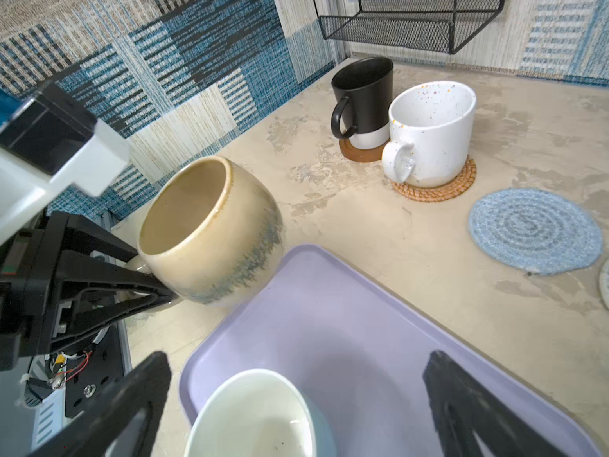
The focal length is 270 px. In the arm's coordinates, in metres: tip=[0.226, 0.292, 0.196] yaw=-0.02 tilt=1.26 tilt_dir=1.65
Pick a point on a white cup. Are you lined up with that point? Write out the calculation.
White cup: pixel (431, 113)
Going straight down, the gripper lands at: (361, 439)
Offset right in the image: about 0.155 m
Offset up in the image: about 0.306 m
Image right, in the arm's axes = (cos(yaw), sin(yaw)) = (cos(-0.02), sin(-0.02)) = (1.000, -0.020)
Image up, in the arm's axes = (-sin(yaw), cos(yaw)) = (0.020, 1.000)
Move = offset right * image right + offset up * image up = 0.155 * (1.000, -0.020) + 0.306 * (0.020, 1.000) = (0.161, 0.303) m
Goal = tip + move = (0.226, 0.292) + (0.161, 0.303) = (0.387, 0.595) m
Length of the move = sqrt(0.161^2 + 0.303^2) = 0.343 m
Lined up (within 0.02 m)? 0.343 >= 0.02, so no
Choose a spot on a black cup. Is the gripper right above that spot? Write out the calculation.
Black cup: pixel (358, 92)
Going straight down, the gripper lands at: (361, 439)
Offset right in the image: about 0.070 m
Offset up in the image: about 0.337 m
Image right, in the arm's axes = (cos(yaw), sin(yaw)) = (cos(-0.02), sin(-0.02)) = (1.000, -0.020)
Image up, in the arm's axes = (-sin(yaw), cos(yaw)) = (0.020, 1.000)
Move = offset right * image right + offset up * image up = 0.070 * (1.000, -0.020) + 0.337 * (0.020, 1.000) = (0.077, 0.336) m
Goal = tip + move = (0.226, 0.292) + (0.077, 0.336) = (0.303, 0.628) m
Length of the move = sqrt(0.077^2 + 0.336^2) = 0.345 m
Lined up (within 0.02 m)? 0.345 >= 0.02, so no
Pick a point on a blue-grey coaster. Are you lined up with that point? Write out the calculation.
Blue-grey coaster: pixel (530, 227)
Going straight down, the gripper lands at: (361, 439)
Offset right in the image: about 0.204 m
Offset up in the image: about 0.155 m
Image right, in the arm's axes = (cos(yaw), sin(yaw)) = (cos(-0.02), sin(-0.02)) = (1.000, -0.020)
Image up, in the arm's axes = (-sin(yaw), cos(yaw)) = (0.020, 1.000)
Move = offset right * image right + offset up * image up = 0.204 * (1.000, -0.020) + 0.155 * (0.020, 1.000) = (0.207, 0.151) m
Goal = tip + move = (0.226, 0.292) + (0.207, 0.151) = (0.433, 0.443) m
Length of the move = sqrt(0.207^2 + 0.151^2) = 0.256 m
Lined up (within 0.02 m)? 0.256 >= 0.02, so no
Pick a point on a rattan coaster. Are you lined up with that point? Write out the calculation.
Rattan coaster: pixel (428, 195)
Going straight down, the gripper lands at: (361, 439)
Offset right in the image: about 0.128 m
Offset up in the image: about 0.231 m
Image right, in the arm's axes = (cos(yaw), sin(yaw)) = (cos(-0.02), sin(-0.02)) = (1.000, -0.020)
Image up, in the arm's axes = (-sin(yaw), cos(yaw)) = (0.020, 1.000)
Move = offset right * image right + offset up * image up = 0.128 * (1.000, -0.020) + 0.231 * (0.020, 1.000) = (0.133, 0.228) m
Goal = tip + move = (0.226, 0.292) + (0.133, 0.228) = (0.359, 0.520) m
Length of the move = sqrt(0.133^2 + 0.228^2) = 0.264 m
Lined up (within 0.02 m)? 0.264 >= 0.02, so no
